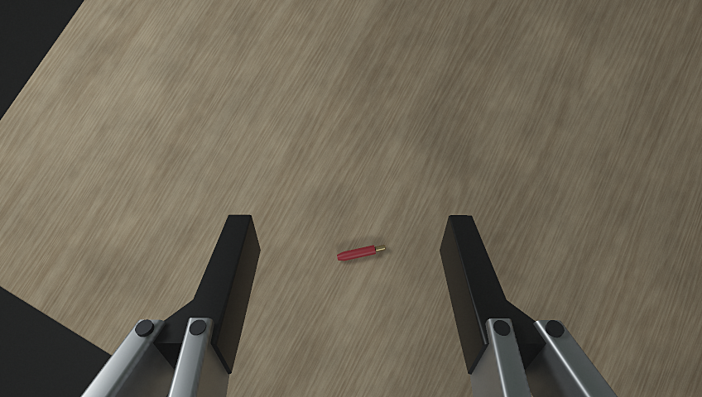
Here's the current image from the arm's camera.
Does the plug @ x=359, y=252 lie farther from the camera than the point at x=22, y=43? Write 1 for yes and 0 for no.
0
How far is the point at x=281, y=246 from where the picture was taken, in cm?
38.5 cm
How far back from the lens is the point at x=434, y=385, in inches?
13.9 in
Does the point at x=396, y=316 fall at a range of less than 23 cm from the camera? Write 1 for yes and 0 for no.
0
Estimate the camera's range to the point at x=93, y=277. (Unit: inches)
15.3 in
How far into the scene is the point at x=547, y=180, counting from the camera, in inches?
15.1 in
